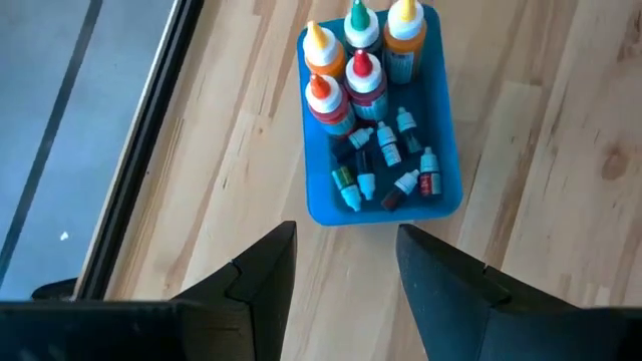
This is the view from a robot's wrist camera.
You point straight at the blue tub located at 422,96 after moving nine centimetres to the right and three centimetres up.
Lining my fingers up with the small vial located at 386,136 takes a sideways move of five centimetres to the right.
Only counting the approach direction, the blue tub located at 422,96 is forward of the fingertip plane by twenty-four centimetres.
